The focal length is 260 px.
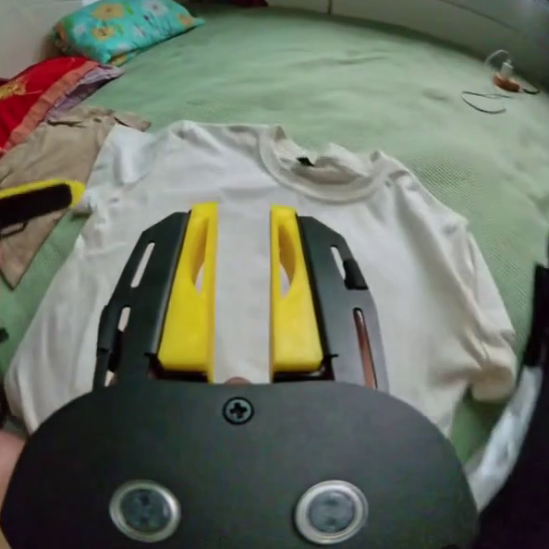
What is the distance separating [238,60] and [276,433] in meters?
0.817

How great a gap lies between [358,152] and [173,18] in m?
1.047

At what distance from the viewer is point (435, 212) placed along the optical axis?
32.6cm

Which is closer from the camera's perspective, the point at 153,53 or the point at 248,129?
the point at 248,129

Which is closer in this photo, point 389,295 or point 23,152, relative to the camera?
point 389,295

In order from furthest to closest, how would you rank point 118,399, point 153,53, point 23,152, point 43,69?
point 153,53 > point 43,69 > point 23,152 > point 118,399

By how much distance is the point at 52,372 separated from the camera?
10.12 inches

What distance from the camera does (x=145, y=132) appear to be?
39.8cm

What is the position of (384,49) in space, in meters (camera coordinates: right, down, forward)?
(0.431, -0.769, 0.649)

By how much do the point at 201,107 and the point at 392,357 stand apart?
54.2 cm

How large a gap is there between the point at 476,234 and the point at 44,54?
1430mm

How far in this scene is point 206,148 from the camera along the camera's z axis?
376 mm

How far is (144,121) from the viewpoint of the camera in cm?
41.7

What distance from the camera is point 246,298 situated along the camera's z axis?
29.3 cm

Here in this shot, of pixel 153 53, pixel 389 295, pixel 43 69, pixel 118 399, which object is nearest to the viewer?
pixel 118 399

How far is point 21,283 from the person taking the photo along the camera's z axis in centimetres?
30.1

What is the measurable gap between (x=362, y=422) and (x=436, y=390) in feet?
0.855

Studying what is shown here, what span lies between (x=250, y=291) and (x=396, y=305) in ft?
0.534

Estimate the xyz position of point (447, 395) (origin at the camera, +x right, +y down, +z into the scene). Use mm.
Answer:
(186, 139, 237)

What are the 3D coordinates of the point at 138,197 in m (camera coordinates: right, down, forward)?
(-0.207, -0.110, 0.344)

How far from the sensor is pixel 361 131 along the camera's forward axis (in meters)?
0.410

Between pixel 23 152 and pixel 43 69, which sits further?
pixel 43 69

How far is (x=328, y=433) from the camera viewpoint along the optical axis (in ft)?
0.167
